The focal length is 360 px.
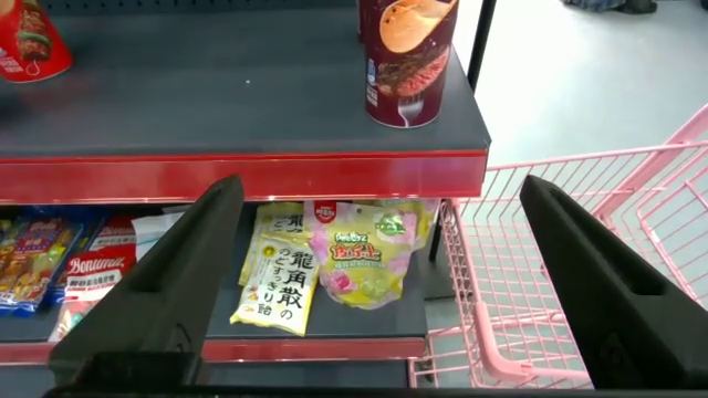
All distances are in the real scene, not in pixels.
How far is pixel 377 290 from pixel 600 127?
1.854 metres

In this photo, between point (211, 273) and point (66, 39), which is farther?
point (66, 39)

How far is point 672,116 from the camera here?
75.81 inches

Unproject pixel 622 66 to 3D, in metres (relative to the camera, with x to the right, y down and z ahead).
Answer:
(1.655, -0.819, 2.228)

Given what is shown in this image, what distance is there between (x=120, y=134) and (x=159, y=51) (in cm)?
16.3

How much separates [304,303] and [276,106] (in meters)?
0.394

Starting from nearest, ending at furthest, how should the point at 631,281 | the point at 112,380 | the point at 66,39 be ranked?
the point at 112,380
the point at 631,281
the point at 66,39

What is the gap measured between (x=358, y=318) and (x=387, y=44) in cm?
48.4

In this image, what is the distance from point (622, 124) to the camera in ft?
6.221

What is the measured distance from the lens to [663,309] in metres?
0.074

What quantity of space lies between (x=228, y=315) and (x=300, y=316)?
12.9cm

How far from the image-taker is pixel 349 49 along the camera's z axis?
16.37 inches

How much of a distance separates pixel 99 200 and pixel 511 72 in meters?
2.335

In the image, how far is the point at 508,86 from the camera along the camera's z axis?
6.888 ft

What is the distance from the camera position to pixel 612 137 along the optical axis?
183.0 cm

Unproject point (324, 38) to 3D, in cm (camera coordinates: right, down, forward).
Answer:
(-3.3, -19.4, 43.7)

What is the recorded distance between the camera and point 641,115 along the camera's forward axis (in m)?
1.938

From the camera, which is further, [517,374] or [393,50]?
[517,374]

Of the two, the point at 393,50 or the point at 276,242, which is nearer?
the point at 393,50

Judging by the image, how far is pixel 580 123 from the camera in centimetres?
190.2

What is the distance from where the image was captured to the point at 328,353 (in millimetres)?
624

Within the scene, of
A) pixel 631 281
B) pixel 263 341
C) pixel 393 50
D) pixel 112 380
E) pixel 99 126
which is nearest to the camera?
pixel 112 380

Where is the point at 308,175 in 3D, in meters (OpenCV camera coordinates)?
(-0.036, -0.020, 0.299)
